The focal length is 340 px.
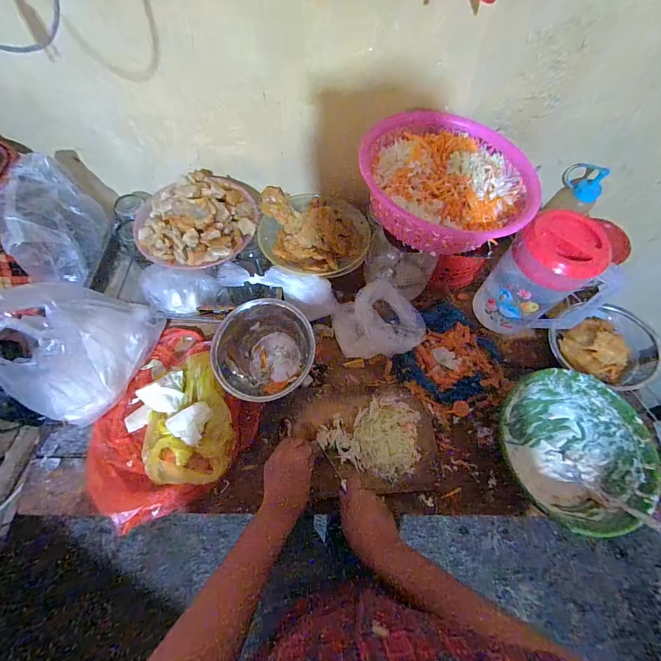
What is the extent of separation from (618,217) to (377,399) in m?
1.287

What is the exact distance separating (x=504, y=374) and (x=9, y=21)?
949 millimetres

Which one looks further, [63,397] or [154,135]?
[154,135]

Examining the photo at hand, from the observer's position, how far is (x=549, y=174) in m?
0.654

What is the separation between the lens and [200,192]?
592 mm

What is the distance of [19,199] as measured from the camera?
57.8 centimetres

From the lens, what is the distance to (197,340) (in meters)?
0.668

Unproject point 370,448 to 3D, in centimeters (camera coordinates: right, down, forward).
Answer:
(6.7, 19.4, 55.7)

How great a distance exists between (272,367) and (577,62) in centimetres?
67.3

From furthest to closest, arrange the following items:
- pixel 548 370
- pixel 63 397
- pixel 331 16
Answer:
1. pixel 548 370
2. pixel 63 397
3. pixel 331 16

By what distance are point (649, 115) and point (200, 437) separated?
92.5cm

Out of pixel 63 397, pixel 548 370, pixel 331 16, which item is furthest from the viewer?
pixel 548 370

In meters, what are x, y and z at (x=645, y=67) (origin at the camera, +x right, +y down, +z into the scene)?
(0.474, -0.396, 0.509)

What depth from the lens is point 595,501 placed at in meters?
0.545

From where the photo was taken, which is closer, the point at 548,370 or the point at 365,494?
the point at 365,494

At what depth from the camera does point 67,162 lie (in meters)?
0.707

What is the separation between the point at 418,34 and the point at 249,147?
1.107 ft

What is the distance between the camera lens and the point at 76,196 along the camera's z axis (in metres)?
0.652

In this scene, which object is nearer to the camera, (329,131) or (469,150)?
(469,150)

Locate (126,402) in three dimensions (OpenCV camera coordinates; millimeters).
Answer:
(-364, 129, 603)

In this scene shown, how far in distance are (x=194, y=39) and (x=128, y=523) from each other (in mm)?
717

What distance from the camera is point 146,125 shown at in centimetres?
62.2

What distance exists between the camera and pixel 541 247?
0.506m
